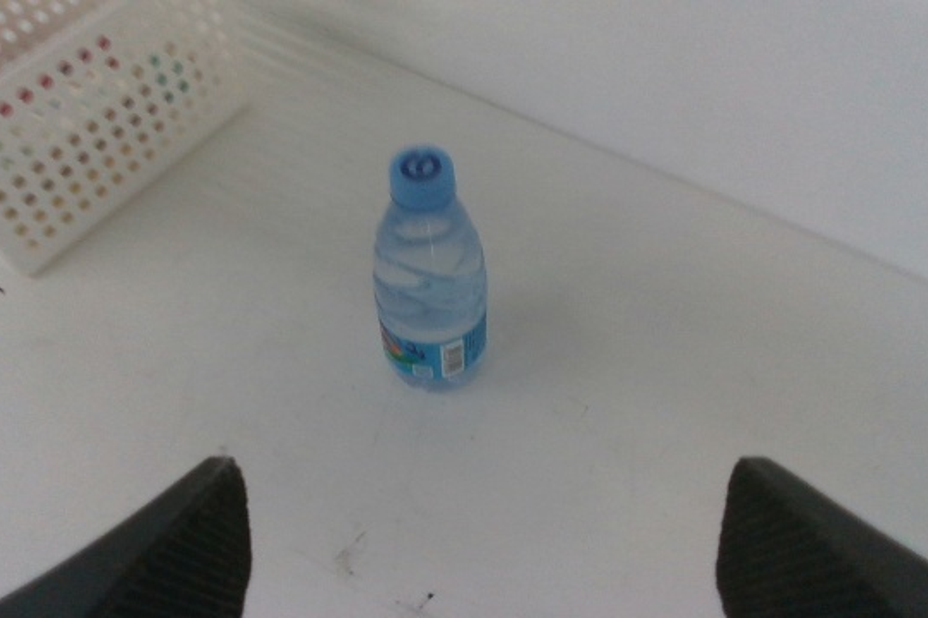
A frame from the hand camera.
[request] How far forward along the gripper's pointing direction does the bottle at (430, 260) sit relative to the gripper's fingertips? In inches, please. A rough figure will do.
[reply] Roughly 11 inches.
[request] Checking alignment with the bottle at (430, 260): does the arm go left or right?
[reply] Easy: left.
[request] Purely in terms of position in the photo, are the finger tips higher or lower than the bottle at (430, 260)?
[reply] In the photo, the finger tips appear lower than the bottle at (430, 260).
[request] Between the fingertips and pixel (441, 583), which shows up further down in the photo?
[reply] Pixel (441, 583) is further down in the photo.
